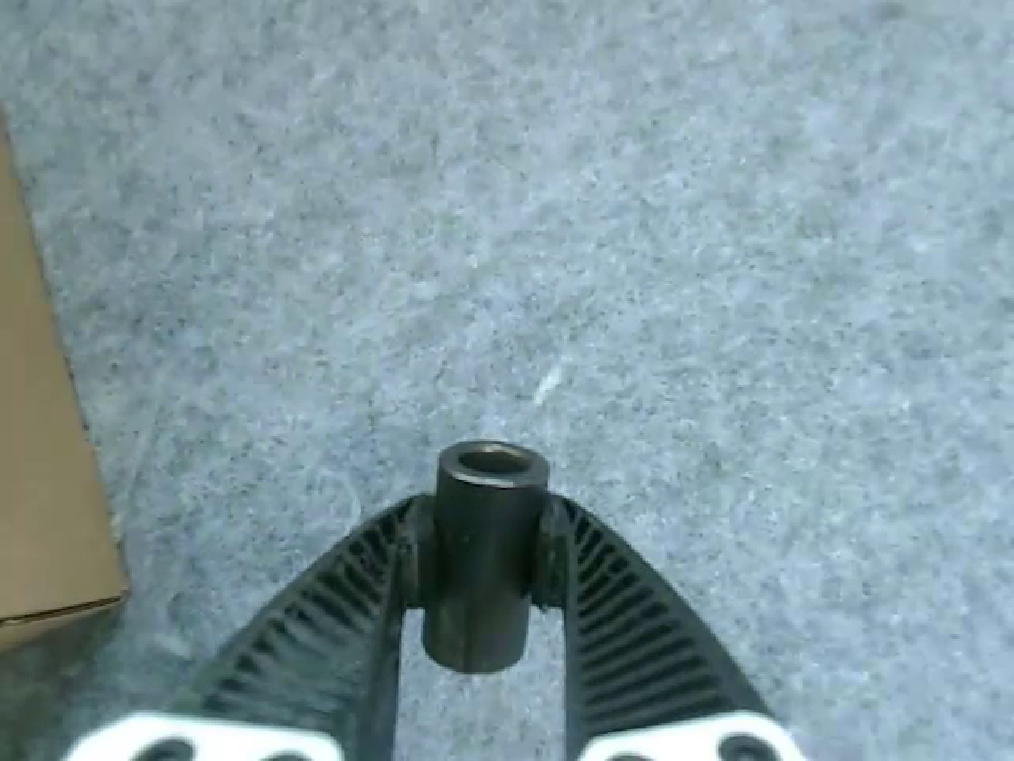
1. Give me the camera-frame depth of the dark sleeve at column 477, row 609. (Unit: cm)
11.7 centimeters
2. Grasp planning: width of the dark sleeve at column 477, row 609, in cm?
1.7 centimeters
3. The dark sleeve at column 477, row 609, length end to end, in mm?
39 millimeters
